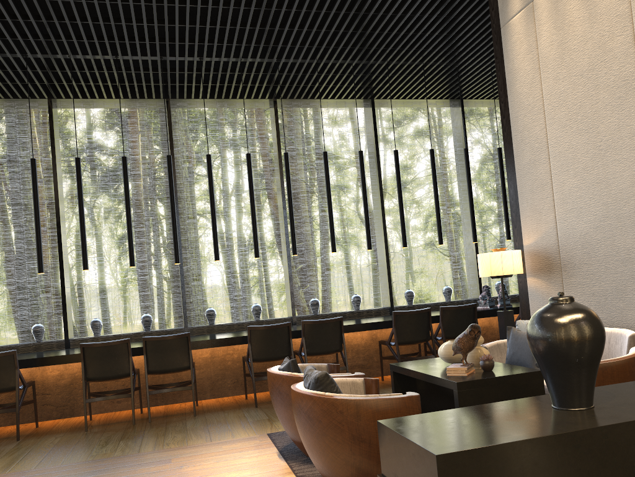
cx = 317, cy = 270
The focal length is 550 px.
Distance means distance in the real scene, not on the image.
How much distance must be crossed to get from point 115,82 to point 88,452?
15.6 feet

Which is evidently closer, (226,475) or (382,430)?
(382,430)

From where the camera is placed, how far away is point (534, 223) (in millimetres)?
4815

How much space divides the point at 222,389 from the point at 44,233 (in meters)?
3.18

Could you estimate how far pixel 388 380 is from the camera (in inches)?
255

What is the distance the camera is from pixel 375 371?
22.3 feet

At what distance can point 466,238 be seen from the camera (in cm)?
861

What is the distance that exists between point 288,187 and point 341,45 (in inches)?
69.2

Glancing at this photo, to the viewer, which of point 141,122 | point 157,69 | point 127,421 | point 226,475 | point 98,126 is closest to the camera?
point 226,475

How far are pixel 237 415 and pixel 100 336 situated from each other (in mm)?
2886

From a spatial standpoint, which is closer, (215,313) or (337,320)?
(337,320)

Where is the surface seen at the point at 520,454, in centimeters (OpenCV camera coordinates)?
(72, 65, 194)

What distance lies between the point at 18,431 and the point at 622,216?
536 centimetres

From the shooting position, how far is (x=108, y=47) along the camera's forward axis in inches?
233

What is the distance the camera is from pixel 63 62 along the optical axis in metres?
6.17

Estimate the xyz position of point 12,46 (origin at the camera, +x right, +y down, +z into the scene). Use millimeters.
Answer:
(-3439, -2527, 6182)

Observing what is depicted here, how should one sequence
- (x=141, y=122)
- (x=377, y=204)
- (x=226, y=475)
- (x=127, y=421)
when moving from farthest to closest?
1. (x=377, y=204)
2. (x=141, y=122)
3. (x=127, y=421)
4. (x=226, y=475)

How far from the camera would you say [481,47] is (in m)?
6.86

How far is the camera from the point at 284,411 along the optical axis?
3645 millimetres

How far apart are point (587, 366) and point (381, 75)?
5.96m

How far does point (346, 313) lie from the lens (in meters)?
8.07

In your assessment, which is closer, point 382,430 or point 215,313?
point 382,430

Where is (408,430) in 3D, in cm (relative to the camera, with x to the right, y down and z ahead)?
(36, 64, 220)
